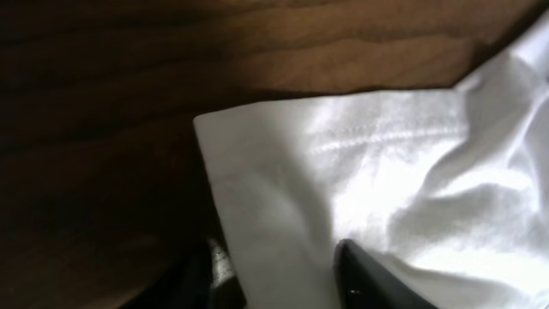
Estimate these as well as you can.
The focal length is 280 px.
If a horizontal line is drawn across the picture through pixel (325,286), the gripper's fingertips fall above it.
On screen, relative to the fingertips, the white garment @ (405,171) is higher.
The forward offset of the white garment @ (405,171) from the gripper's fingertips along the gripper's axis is 2.7 cm.
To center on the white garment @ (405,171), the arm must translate right.
